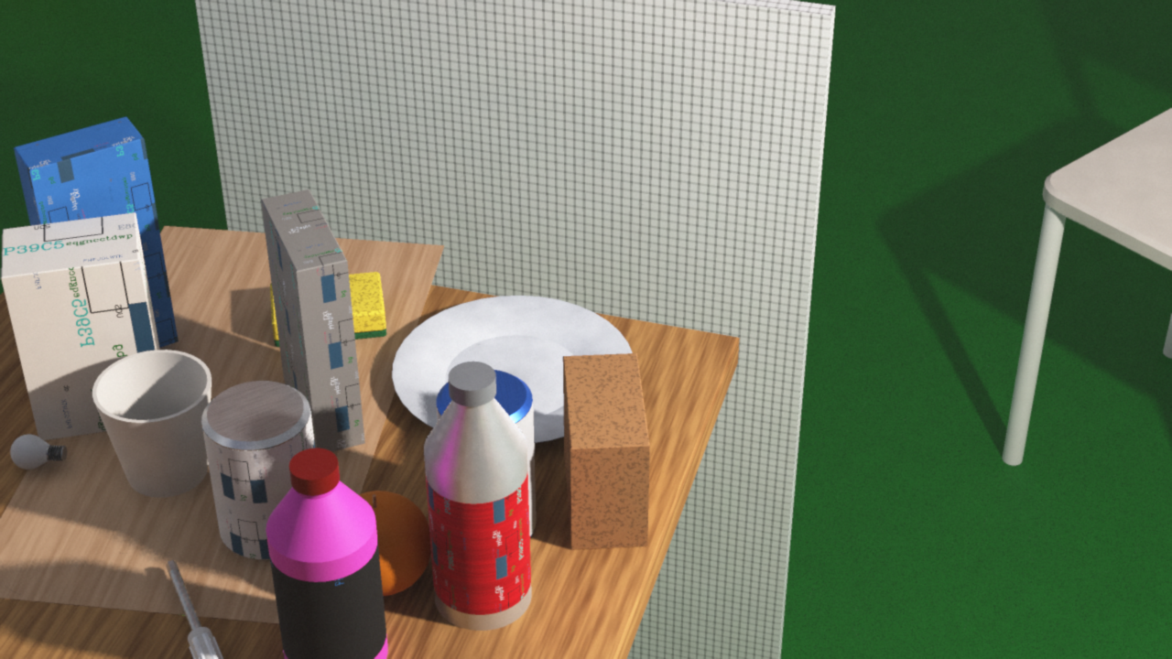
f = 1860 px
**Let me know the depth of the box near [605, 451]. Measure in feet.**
4.2 ft

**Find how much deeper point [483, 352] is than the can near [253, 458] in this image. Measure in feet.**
0.8 ft

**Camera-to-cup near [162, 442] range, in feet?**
4.4 ft

